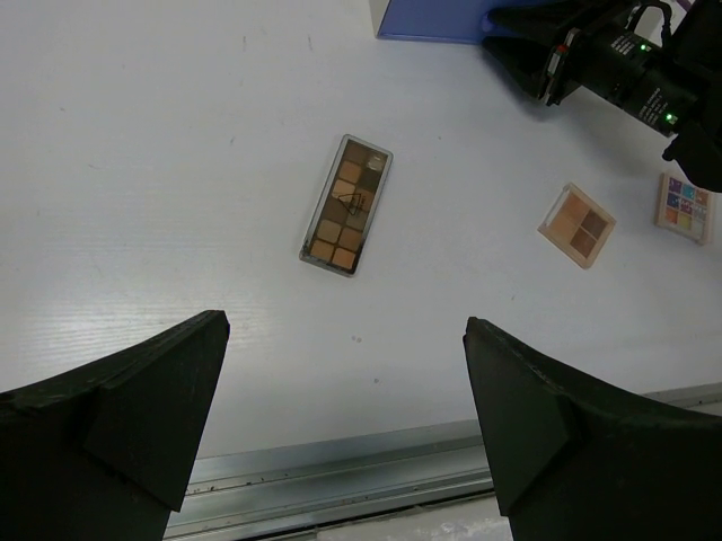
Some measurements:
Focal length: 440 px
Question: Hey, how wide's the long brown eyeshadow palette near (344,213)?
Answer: The long brown eyeshadow palette near (344,213): about 5.0 centimeters.

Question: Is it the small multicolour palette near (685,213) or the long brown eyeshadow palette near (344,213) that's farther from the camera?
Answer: The more distant is the small multicolour palette.

